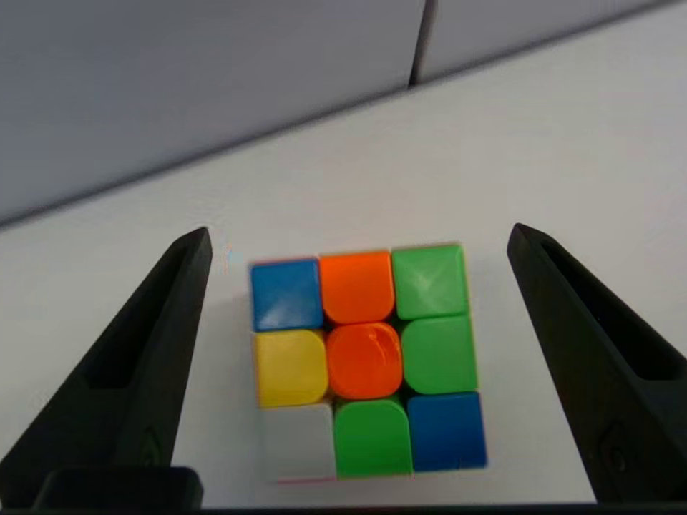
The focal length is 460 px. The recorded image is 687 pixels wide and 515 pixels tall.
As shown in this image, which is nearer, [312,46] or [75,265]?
[312,46]

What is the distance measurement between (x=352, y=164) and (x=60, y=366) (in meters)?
0.15

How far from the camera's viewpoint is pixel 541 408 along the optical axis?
175 mm

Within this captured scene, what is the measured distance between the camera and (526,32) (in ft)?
0.62

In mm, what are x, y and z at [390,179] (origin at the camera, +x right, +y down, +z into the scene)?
(19, -32, 192)

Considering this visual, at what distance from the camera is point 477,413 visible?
11.4 cm

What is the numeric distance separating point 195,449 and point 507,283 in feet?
0.45

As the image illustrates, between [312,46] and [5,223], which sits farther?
[5,223]

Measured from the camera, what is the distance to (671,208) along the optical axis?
0.609 ft

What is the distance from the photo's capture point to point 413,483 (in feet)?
0.56

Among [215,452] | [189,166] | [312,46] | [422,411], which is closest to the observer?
[422,411]

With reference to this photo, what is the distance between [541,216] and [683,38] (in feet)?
0.33

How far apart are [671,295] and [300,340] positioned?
152 millimetres

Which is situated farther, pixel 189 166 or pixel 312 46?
pixel 189 166

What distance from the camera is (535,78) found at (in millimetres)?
197

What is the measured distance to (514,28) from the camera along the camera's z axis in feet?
0.61

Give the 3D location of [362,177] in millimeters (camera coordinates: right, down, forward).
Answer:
(8, -33, 193)

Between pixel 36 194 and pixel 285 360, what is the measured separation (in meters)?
0.14

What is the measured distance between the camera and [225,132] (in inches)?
7.33

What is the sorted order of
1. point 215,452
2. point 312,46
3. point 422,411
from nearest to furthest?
point 422,411 → point 312,46 → point 215,452

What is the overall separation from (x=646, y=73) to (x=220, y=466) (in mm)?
236

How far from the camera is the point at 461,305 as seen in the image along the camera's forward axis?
0.12 metres

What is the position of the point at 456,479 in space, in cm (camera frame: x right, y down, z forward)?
(4.2, 8.3, 17.1)
